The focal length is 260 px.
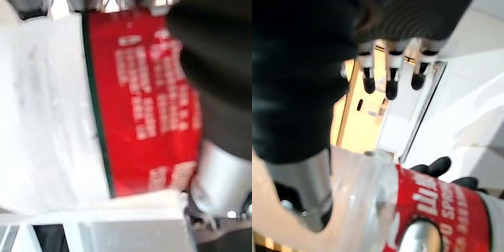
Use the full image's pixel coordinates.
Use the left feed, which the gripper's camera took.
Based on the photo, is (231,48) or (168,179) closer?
(231,48)

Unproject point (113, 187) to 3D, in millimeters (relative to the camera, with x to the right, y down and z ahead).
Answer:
(-4, 21, 86)

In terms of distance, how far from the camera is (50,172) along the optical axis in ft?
0.267

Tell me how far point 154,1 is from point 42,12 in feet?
0.131

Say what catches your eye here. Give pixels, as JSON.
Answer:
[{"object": "red label", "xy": [139, 101]}]

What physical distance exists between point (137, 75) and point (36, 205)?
55 millimetres

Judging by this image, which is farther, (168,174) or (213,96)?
(168,174)

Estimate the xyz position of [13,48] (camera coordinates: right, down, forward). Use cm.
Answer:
(-3.4, -2.4, 8.1)

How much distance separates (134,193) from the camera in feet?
0.294

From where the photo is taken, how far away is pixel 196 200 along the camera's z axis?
96mm

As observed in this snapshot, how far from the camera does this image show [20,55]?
8.0 centimetres

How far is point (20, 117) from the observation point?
0.078 m

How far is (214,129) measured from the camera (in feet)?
0.233

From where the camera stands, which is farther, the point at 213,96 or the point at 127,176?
the point at 127,176

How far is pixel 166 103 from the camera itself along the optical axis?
7.9 centimetres

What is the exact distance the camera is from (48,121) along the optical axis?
0.254ft

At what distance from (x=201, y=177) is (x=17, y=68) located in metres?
0.068
